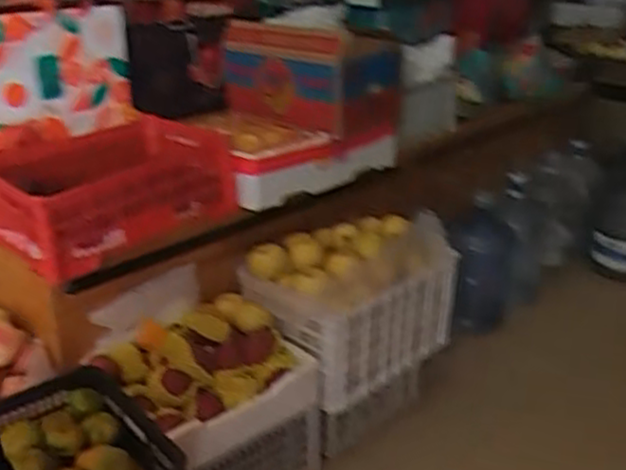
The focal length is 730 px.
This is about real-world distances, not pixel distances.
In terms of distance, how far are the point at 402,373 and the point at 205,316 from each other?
2.120 ft

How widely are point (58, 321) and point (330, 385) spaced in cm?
66.4

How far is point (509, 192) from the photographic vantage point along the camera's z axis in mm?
2536

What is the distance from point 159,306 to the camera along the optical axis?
179.8 cm

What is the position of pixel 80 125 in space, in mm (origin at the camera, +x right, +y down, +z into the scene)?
(-621, -292, 1912)

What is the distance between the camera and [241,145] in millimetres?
1792

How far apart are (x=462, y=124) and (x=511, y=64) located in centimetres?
34.0

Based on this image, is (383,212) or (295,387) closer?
(295,387)

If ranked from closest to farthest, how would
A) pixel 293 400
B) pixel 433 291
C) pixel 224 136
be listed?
pixel 293 400, pixel 224 136, pixel 433 291

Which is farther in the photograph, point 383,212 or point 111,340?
point 383,212

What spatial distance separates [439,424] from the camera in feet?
6.763

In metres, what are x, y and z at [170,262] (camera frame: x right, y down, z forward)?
(-0.357, 0.070, 1.816)

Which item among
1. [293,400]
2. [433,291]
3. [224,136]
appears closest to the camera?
[293,400]

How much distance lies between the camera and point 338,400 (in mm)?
1789

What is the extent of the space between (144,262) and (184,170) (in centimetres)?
25.0

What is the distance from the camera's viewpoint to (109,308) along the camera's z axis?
1.772 metres

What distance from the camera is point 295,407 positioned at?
1.608 metres

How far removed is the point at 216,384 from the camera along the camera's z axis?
1601 millimetres

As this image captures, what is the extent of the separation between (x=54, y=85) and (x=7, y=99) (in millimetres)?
118

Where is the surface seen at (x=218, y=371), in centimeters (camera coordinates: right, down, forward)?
(-21.0, 30.4, 160.7)

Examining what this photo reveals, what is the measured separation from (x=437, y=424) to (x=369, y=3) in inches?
56.02

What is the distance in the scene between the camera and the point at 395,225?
6.531ft

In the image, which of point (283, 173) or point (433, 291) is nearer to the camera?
point (283, 173)
